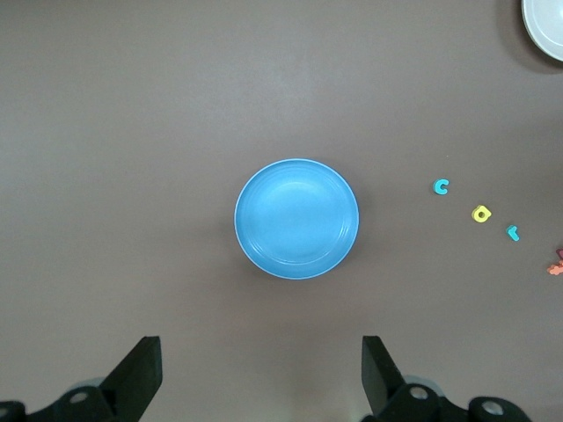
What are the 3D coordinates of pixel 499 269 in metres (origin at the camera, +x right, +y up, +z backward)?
(0.370, -0.094, -0.582)

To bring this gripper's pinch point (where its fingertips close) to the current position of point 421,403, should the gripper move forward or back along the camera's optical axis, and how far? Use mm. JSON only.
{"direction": "back", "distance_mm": 66}

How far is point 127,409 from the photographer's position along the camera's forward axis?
11.8 cm

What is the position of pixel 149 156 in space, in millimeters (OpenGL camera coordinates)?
(-216, 94, -543)

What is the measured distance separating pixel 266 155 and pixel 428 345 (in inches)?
17.54

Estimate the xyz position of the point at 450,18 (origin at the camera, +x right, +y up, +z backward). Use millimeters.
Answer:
(247, 292, -500)

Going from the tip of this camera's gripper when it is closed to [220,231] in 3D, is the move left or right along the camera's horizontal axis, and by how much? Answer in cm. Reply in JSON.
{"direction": "left", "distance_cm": 9.6}

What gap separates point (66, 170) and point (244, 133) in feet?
0.976

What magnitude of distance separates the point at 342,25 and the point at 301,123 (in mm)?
155

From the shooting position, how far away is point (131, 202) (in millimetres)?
559

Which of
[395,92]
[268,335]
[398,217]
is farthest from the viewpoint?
[268,335]

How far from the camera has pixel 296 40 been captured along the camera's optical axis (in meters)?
0.508

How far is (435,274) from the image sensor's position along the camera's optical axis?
0.584 m

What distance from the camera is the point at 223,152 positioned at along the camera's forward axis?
542 millimetres

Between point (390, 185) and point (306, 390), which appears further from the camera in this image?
point (306, 390)

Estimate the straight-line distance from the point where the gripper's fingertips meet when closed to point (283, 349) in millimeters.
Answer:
485

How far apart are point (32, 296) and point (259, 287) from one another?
1.315ft

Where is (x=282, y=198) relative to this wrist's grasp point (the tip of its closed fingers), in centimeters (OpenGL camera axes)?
(0.8, 8.9, -38.6)

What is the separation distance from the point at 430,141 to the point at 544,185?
20.7 centimetres

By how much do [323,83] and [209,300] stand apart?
1.327ft

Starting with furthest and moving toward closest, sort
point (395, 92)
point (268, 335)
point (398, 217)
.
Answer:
point (268, 335)
point (398, 217)
point (395, 92)

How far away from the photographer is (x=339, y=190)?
0.543 meters

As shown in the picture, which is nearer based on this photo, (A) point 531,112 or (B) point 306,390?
(A) point 531,112

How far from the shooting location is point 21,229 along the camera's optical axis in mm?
569

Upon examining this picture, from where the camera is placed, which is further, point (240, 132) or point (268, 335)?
point (268, 335)

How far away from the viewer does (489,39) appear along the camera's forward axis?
506 mm

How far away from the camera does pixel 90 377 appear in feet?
2.059
